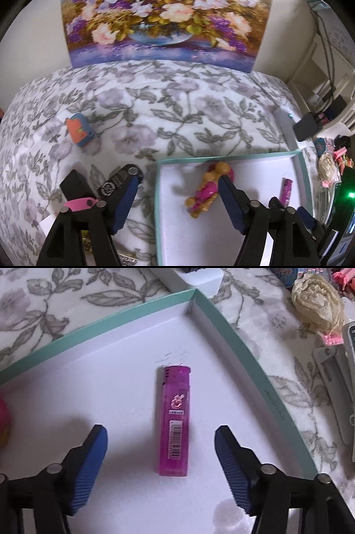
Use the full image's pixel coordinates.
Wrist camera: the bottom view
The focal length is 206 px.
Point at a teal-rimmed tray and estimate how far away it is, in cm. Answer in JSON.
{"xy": [122, 314], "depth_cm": 15.2}
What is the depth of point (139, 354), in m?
0.169
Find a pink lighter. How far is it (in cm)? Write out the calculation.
Position in the image: (173, 420)
Endpoints: (161, 420), (189, 421)
Size in the image = √((189 − 161)² + (421 − 420)²) = 28 px
Real size ≈ 1.9 cm
Distance from the camera = focal length × real size / size in the image = 206 × 1.9 / 28 = 14.0 cm
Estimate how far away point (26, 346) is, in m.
0.172
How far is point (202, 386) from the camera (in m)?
0.160
